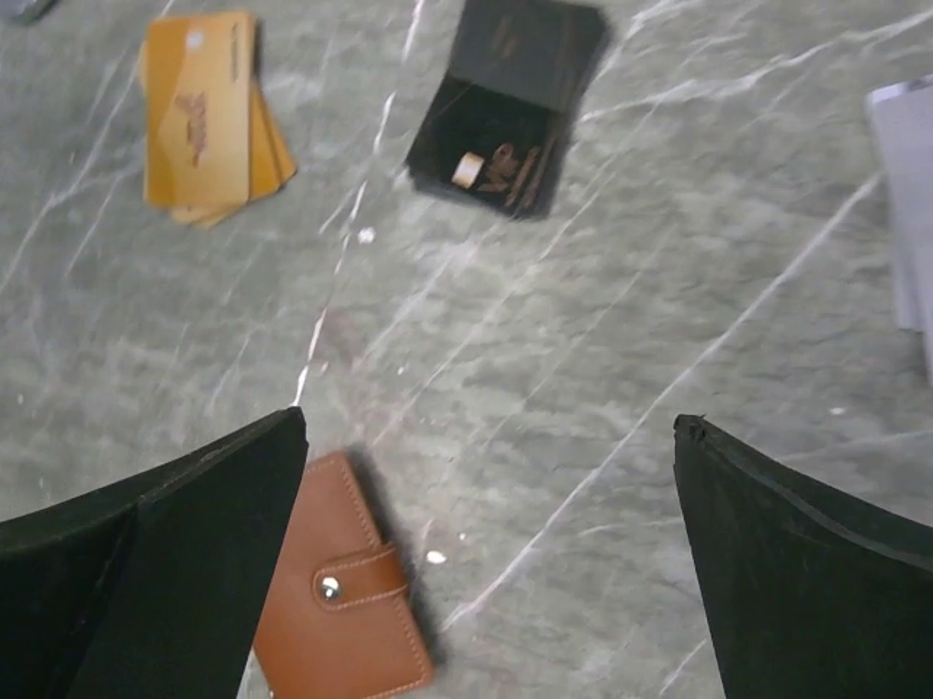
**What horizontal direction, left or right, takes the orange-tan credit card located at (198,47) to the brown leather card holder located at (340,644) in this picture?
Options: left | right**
right

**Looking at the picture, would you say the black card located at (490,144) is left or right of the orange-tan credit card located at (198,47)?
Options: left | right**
right

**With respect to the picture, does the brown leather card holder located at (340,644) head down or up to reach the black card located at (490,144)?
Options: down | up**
up

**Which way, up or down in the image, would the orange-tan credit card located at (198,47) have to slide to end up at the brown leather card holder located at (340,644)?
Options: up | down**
down

